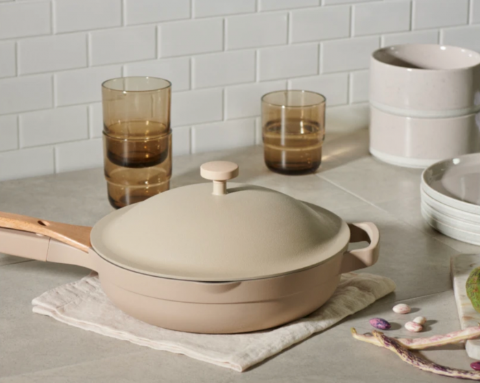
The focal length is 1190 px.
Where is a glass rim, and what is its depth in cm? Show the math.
Position in the image: (136, 77)
Opposite edges: (101, 84), (171, 83)
Apparent size = sqrt((171 - 101)^2 + (84 - 83)^2) = 70 px
Physical size: about 8.7 cm
Distance from the camera = focal length * physical size / apparent size = 1190 * 8.7 / 70 = 147.9 cm
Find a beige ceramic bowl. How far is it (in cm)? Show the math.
Position in the image: (422, 138)
Opposite edges: (371, 138), (479, 138)
Apparent size = 479 - 371 = 108 px
Physical size: about 14.9 cm
Distance from the camera = focal length * physical size / apparent size = 1190 * 14.9 / 108 = 164.2 cm
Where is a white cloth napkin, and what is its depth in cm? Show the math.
Position in the image: (205, 347)
Opposite edges: (35, 311), (394, 286)
Apparent size = sqrt((394 - 35)^2 + (311 - 286)^2) = 360 px
Physical size: about 36.4 cm
Distance from the camera = focal length * physical size / apparent size = 1190 * 36.4 / 360 = 120.3 cm
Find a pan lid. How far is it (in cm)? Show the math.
Position in the image: (220, 231)
Opposite edges: (92, 233), (348, 231)
Apparent size = sqrt((348 - 92)^2 + (233 - 231)^2) = 256 px
Physical size: about 25.1 cm
Distance from the camera = focal length * physical size / apparent size = 1190 * 25.1 / 256 = 116.7 cm
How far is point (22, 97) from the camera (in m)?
1.595
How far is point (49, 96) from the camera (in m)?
1.614
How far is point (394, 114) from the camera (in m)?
1.638
